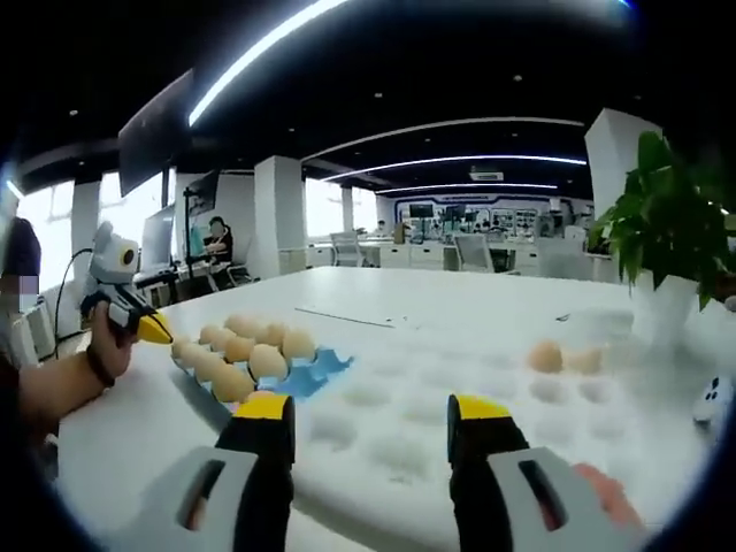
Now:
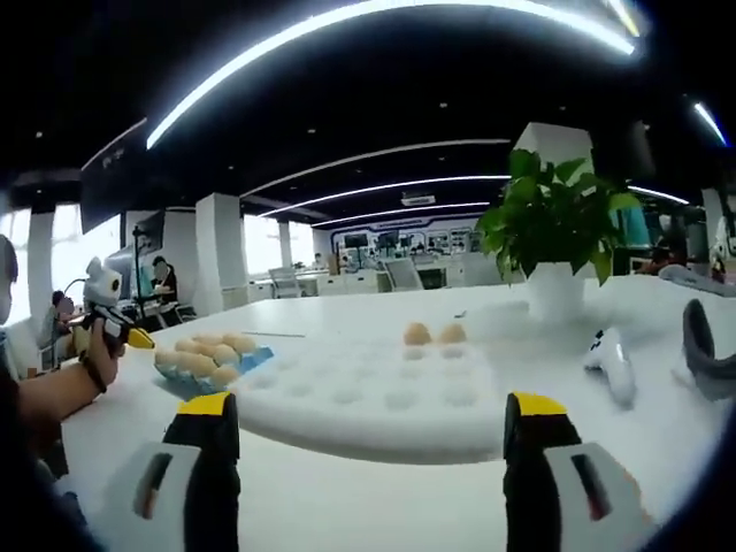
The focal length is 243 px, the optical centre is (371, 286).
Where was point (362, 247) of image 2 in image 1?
[427, 218]
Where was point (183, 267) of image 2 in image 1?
[239, 227]
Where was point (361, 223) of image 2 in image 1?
[426, 194]
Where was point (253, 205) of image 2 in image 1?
[316, 169]
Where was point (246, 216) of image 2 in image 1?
[308, 180]
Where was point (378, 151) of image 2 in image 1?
[448, 120]
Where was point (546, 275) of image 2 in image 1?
[668, 289]
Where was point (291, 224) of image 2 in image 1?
[354, 190]
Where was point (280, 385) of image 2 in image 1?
[353, 440]
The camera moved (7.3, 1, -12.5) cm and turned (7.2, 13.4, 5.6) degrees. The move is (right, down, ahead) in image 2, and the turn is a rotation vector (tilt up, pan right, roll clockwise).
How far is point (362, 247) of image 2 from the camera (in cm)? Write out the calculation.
Same point in image 1: (427, 218)
Lens distortion: small
Without the rotation = (427, 218) rotated by (-7.2, -13.4, -5.6) degrees = (363, 249)
Shift in y = 249 − 247 = 2 px, too small to triangulate
Estimated depth ≈ 535.9 cm
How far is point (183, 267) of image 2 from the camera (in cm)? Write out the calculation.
Same point in image 1: (239, 227)
Lens distortion: too large to triangulate
Estimated depth ≈ 378.4 cm
